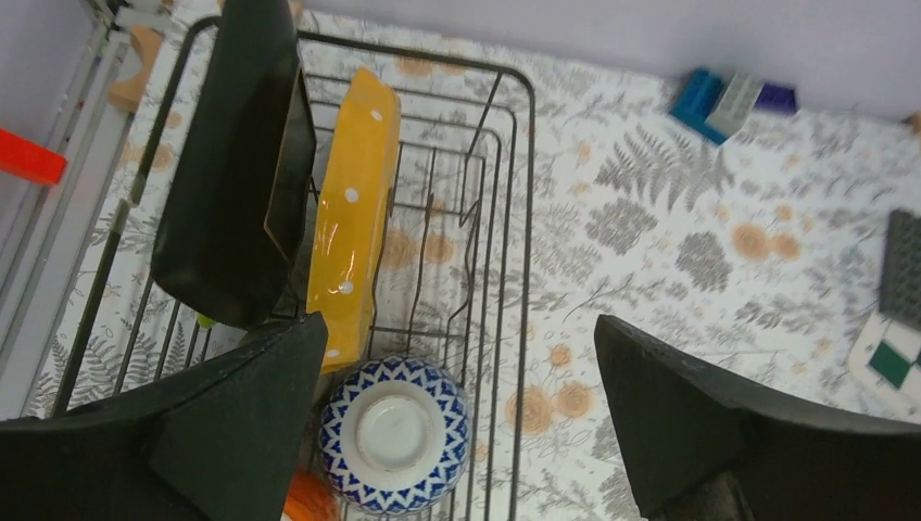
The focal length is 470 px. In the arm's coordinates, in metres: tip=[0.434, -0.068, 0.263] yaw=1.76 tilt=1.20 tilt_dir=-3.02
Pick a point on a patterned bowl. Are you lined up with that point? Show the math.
Patterned bowl: pixel (394, 433)
Where the gripper would land, going straight down: (417, 375)
Gap right in the picture ≈ -0.014 m
Gap up in the picture ≈ -0.038 m
Picture right, in the arm's axes = (cos(yaw), sin(yaw)) = (cos(1.76), sin(1.76)) = (-0.188, 0.982)
Picture up, in the arm's axes = (-sin(yaw), cos(yaw)) = (-0.982, -0.188)
Move = gap right * picture right + gap up * picture up = -0.014 * (-0.188, 0.982) + (-0.038) * (-0.982, -0.188) = (0.040, -0.007) m
Target = tip + move = (0.434, -0.068) + (0.040, -0.007) = (0.474, -0.075) m
Length of the move = sqrt(0.040^2 + (-0.007)^2) = 0.041 m
Lined up (within 0.02 m)? 0.041 >= 0.02, so no
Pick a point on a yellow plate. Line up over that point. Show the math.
Yellow plate: pixel (366, 138)
Where the gripper would land, going straight down: (417, 375)
Gap right in the picture ≈ -0.037 m
Gap up in the picture ≈ 0.102 m
Picture right, in the arm's axes = (cos(yaw), sin(yaw)) = (cos(1.76), sin(1.76)) = (-0.188, 0.982)
Picture up, in the arm's axes = (-sin(yaw), cos(yaw)) = (-0.982, -0.188)
Move = gap right * picture right + gap up * picture up = -0.037 * (-0.188, 0.982) + 0.102 * (-0.982, -0.188) = (-0.093, -0.056) m
Target = tip + move = (0.434, -0.068) + (-0.093, -0.056) = (0.341, -0.124) m
Length of the move = sqrt((-0.093)^2 + (-0.056)^2) = 0.109 m
Lined up before the move (within 0.02 m)? 0.109 >= 0.02, so no
